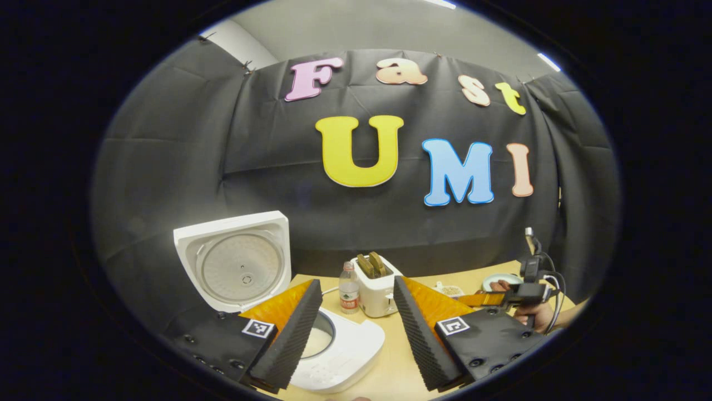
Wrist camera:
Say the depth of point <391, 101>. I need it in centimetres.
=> 65.0 centimetres
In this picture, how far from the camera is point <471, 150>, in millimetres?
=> 648 millimetres
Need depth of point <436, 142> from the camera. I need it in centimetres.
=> 66.3 centimetres
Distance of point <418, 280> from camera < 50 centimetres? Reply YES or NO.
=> NO
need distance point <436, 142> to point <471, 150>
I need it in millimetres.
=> 179 millimetres
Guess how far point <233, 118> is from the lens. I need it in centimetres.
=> 67.1 centimetres
